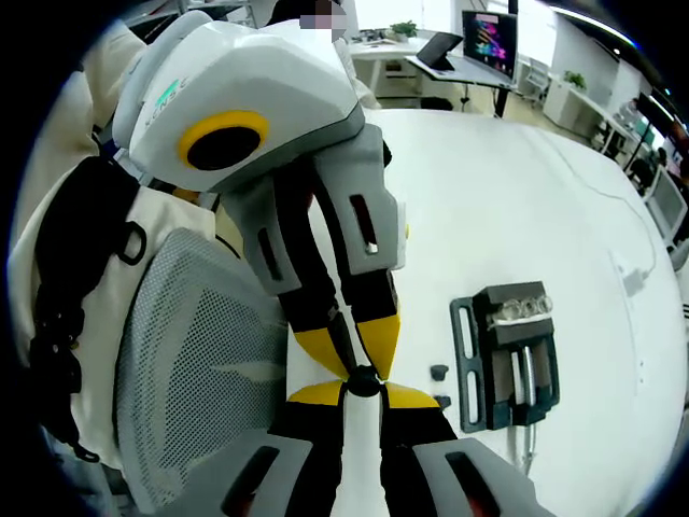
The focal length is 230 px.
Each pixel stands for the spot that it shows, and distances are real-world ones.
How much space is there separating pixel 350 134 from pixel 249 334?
236 mm

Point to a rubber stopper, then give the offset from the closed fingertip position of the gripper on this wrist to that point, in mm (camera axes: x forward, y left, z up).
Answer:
(365, 379), offset (-12, 0, 5)

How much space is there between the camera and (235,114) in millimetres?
39

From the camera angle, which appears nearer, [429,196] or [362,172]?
[362,172]

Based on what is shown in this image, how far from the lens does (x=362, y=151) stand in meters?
0.084

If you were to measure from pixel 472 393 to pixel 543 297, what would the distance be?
126 mm

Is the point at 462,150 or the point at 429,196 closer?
the point at 429,196

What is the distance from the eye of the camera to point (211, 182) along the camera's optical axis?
0.072 m

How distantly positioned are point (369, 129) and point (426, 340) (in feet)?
0.687

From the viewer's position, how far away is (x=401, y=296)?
0.836ft

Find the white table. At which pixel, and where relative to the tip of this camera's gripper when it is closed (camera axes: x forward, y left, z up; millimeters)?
[517,194], offset (185, -273, 201)

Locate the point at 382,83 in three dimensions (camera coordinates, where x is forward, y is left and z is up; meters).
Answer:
(2.465, -0.359, 2.790)

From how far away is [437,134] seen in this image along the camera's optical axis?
15.86 inches

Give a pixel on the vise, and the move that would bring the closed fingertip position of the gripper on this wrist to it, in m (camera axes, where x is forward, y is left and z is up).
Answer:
(506, 355), offset (0.060, -0.146, -0.021)

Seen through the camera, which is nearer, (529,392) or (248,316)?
(529,392)

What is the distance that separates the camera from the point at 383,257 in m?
0.095

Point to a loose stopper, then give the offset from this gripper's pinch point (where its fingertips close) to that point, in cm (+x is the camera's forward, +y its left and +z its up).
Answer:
(437, 372), offset (7.8, -7.5, -3.6)

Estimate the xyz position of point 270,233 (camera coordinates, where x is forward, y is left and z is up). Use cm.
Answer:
(10.2, 4.1, 2.0)

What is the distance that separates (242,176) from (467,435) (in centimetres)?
28.4

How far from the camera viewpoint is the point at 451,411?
192 mm

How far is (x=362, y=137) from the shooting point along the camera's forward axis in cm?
8.2
